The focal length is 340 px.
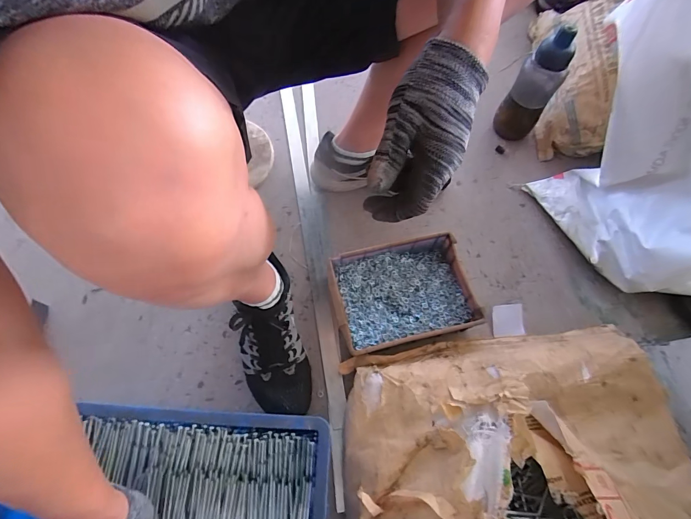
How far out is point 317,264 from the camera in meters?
0.667

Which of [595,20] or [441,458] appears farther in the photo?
[595,20]

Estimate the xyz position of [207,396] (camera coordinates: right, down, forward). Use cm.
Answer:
(-22.9, 22.9, 56.9)

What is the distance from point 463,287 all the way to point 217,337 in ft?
1.470

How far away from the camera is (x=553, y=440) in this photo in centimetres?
47.2

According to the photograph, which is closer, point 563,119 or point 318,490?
point 318,490

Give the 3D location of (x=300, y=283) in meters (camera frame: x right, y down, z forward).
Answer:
(-0.087, 0.046, 0.660)

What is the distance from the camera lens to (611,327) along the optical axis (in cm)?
57.4

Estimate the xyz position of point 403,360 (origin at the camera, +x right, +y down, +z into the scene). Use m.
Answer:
(0.095, 0.164, 0.557)

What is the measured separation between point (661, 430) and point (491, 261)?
0.349m

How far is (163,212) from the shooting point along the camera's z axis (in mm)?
157

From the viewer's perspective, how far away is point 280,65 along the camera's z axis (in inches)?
16.52

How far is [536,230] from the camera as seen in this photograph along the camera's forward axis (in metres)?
0.719

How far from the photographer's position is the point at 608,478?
1.370 feet

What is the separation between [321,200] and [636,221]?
1.885 ft

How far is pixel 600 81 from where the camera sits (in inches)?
28.94

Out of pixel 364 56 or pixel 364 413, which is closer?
pixel 364 56

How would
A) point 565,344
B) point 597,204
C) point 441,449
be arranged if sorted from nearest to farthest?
1. point 441,449
2. point 565,344
3. point 597,204

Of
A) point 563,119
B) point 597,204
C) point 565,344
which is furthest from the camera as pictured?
point 563,119

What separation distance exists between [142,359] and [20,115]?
0.551m

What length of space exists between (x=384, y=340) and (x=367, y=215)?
268 mm

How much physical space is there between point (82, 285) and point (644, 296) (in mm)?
1099

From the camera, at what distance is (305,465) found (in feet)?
1.626
